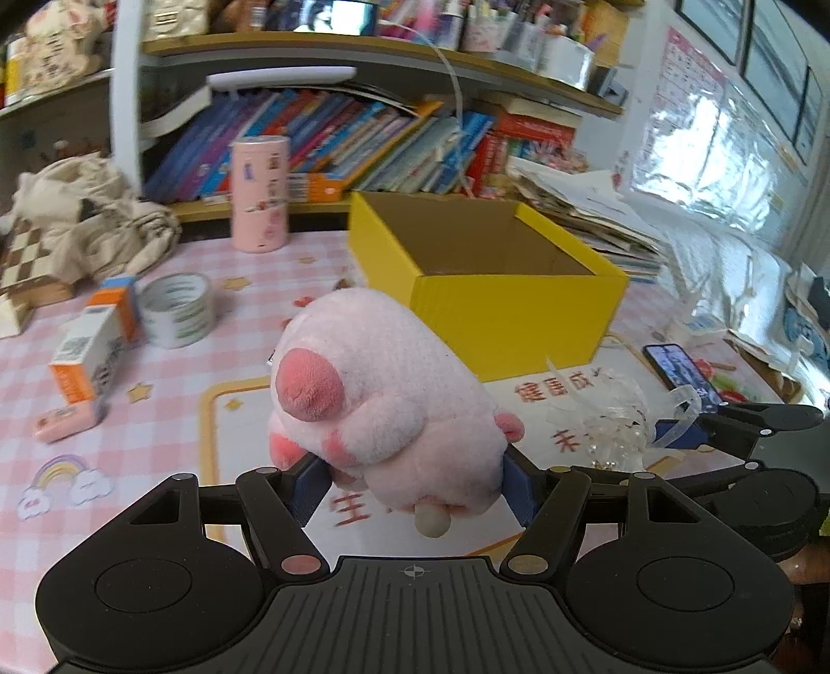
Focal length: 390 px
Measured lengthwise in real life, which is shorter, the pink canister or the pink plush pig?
The pink plush pig
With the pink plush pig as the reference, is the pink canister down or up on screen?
Up
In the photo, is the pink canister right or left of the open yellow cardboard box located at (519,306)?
Left
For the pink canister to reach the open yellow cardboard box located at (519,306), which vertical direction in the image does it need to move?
Down
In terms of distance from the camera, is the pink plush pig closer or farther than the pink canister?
Closer
